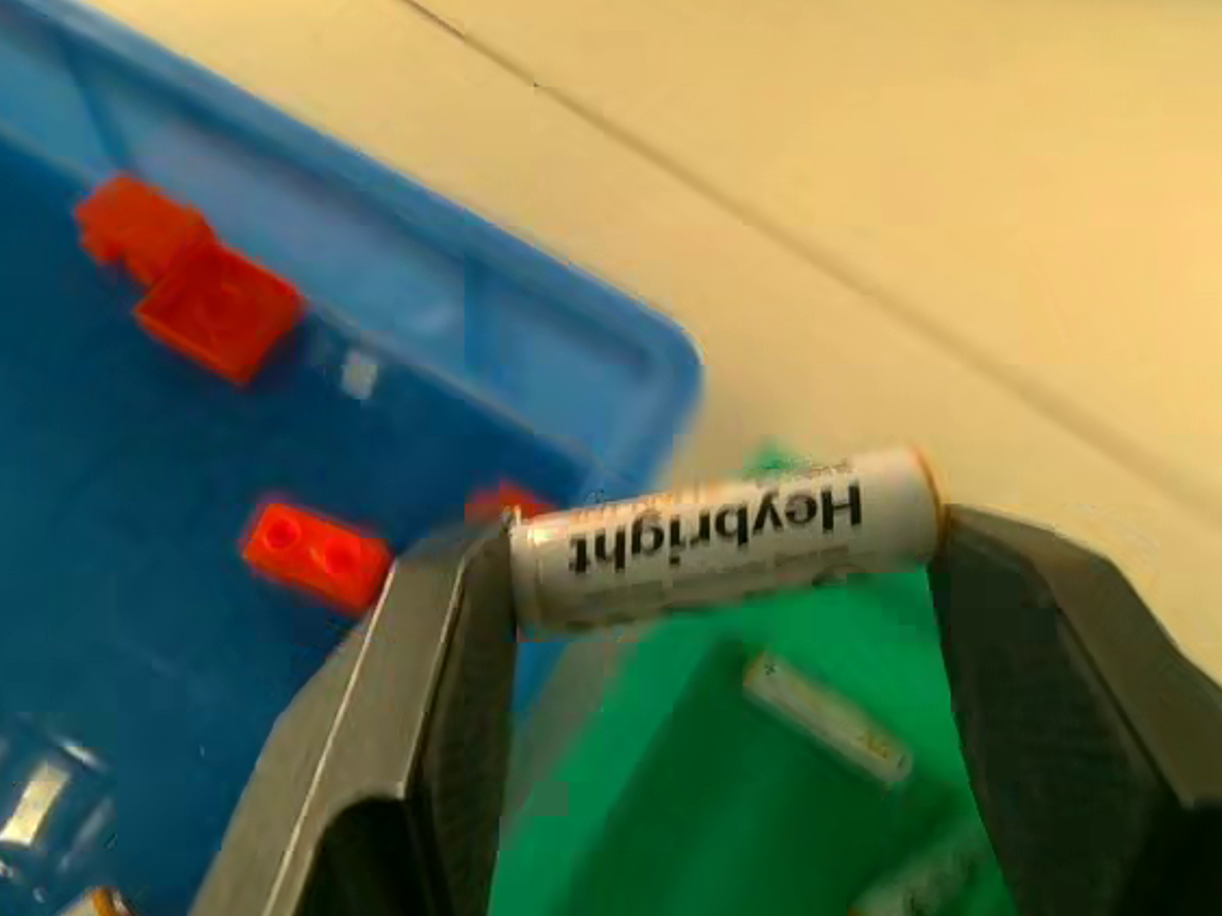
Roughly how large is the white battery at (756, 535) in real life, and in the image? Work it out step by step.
Actual size ~ 4.6 cm
Edges: (514, 581), (939, 501)
Size in the image = sqrt((939 - 514)**2 + (581 - 501)**2) = 432 px
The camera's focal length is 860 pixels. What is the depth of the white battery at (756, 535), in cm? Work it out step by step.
Depth = focal length * actual size / size in the image = 860 * 4.6 / 432 = 9.2 cm
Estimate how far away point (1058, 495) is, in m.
0.261
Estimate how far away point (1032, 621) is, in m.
0.073
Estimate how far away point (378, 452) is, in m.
0.227
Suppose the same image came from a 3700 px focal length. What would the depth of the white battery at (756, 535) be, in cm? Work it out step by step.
Depth = focal length * actual size / size in the image = 3700 * 4.6 / 432 = 39.4 cm
